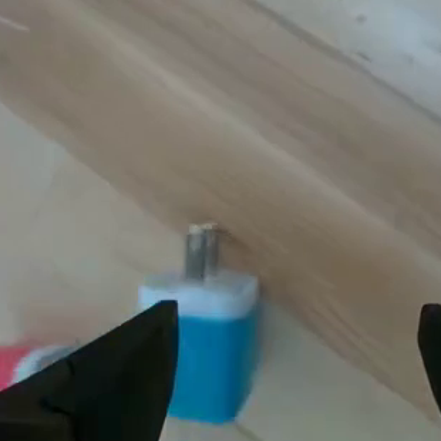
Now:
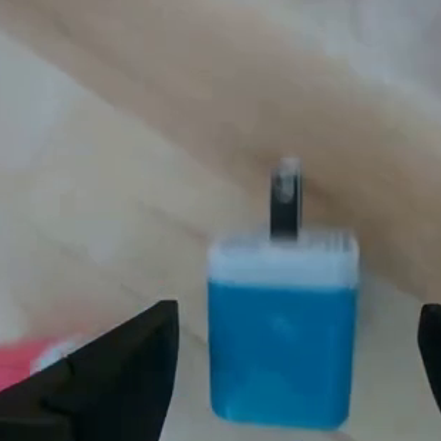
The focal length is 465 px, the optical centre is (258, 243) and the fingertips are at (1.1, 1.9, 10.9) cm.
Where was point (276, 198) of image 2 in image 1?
[189, 250]
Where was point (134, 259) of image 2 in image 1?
[97, 284]
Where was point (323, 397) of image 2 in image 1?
[217, 396]
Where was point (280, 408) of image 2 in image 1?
[186, 403]
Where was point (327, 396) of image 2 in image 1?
[220, 395]
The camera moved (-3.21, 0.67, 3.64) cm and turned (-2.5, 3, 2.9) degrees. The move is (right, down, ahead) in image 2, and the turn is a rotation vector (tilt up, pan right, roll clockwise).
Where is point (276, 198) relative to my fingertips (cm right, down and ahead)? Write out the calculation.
Match in image 1: (189, 250)
Lens distortion: small
With the camera's turn undone = (189, 250) rotated by (2.5, -3, -2.9) degrees = (164, 234)
Disparity in x = 164 - 276 = -112 px
Pixels from centre = 164 - 258 = -94 px
Depth = (focal length * move right - pixels from centre * move ahead) / disparity = (465 * (-3.21) - (-94) * 3.64) / (-112) = (-1492.65 - (-342.16)) / (-112) = -1150.49 / (-112) = 10.3 cm
Right of the camera = (x - centre x) * depth / focal length = (276 - 258) * 10.3 / 465 = 0.4 cm
Down from the camera = (y - centre y) * depth / focal length = (198 - 243) * 10.3 / 465 = -1.0 cm
Offset = (right, down, depth) - fingertips = (0.4, -1.0, 10.3) - (1.1, 1.9, 10.9) = (-0.7, -2.9, -0.6) cm
Between the fingers? no
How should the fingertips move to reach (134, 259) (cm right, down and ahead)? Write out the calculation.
Match in image 1: (97, 284)
Lens distortion: small
With the camera's turn undone = (97, 284) rotated by (2.5, -3, -2.9) degrees = (72, 273)
Disparity in x = 72 - 134 = -62 px
Pixels from centre = 72 - 258 = -186 px
Depth = (focal length * move right - pixels from centre * move ahead) / disparity = (465 * (-3.21) - (-186) * 3.64) / (-62) = (-1492.65 - (-677.04)) / (-62) = -815.61 / (-62) = 13.2 cm
Right of the camera = (x - centre x) * depth / focal length = (134 - 258) * 13.2 / 465 = -3.5 cm
Down from the camera = (y - centre y) * depth / focal length = (259 - 243) * 13.2 / 465 = 0.5 cm
Offset = (right, down, depth) - fingertips = (-3.5, 0.5, 13.2) - (1.1, 1.9, 10.9) = (-4.6, -1.4, 2.3) cm
Between the fingers? no
